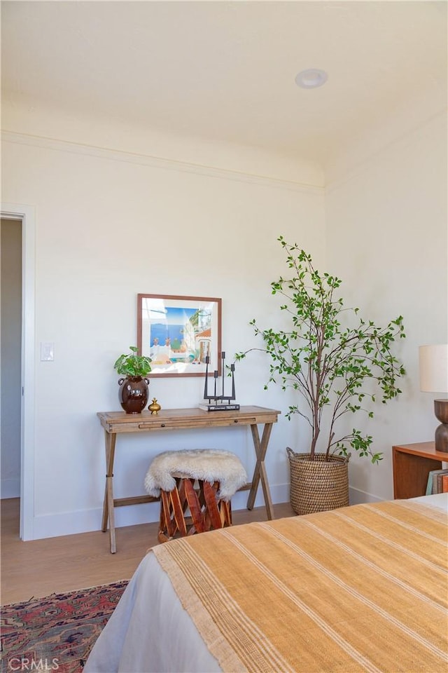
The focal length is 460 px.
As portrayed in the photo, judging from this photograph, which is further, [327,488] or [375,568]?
[327,488]

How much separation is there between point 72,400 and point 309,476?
5.53 feet

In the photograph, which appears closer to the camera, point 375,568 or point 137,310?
point 375,568

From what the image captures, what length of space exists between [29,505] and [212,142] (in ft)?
9.37

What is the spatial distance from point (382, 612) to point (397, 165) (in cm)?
293

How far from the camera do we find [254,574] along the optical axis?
3.57 ft

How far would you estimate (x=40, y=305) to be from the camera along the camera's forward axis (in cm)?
301

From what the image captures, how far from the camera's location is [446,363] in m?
2.31

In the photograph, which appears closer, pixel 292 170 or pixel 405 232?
pixel 405 232

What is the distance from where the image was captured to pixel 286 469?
12.2 feet

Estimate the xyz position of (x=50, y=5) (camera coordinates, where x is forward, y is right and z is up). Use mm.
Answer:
(2143, -810, 1539)

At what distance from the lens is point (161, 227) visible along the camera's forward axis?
11.1 feet

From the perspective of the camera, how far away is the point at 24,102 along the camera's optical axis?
9.71 ft

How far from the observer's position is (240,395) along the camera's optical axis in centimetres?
356

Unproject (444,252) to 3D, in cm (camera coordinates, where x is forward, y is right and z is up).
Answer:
(274, 132, 50)

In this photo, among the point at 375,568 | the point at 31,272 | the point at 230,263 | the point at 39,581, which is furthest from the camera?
the point at 230,263

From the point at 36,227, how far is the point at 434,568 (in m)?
2.88

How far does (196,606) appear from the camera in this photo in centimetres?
99

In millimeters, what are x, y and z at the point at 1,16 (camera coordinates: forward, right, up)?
(2211, -1071, 1535)

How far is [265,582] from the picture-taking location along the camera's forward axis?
1.05 metres

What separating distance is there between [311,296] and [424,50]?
6.09ft

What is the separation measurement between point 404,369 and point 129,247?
2062 mm

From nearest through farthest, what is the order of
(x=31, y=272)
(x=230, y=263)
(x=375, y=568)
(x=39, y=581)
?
(x=375, y=568)
(x=39, y=581)
(x=31, y=272)
(x=230, y=263)
